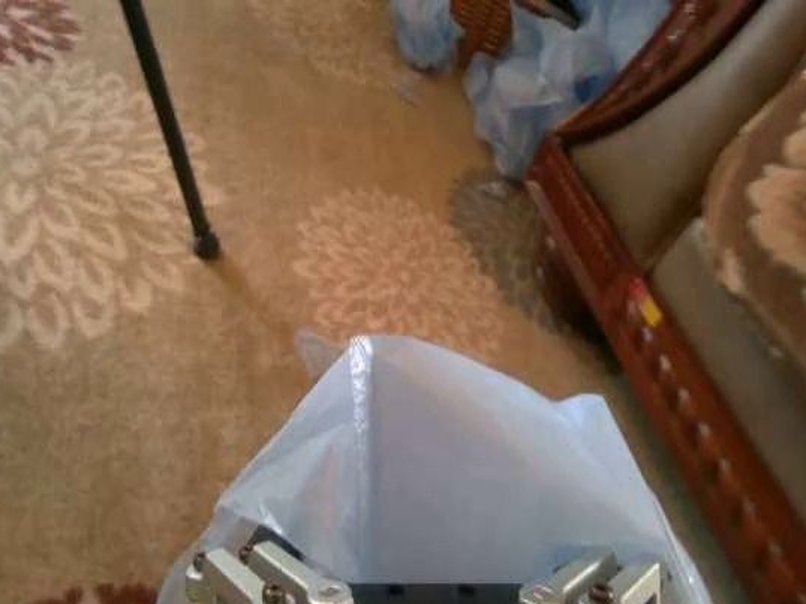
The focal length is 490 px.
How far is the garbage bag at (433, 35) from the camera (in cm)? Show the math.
Actual size ~ 15.3 cm
Edges: (396, 35), (459, 35)
Size in pixels = 459 - 396 = 63 px
Depth = focal length * actual size / size in pixels = 490 * 15.3 / 63 = 119.0 cm
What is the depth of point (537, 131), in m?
0.964
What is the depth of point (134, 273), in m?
0.567
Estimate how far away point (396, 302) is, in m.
0.714
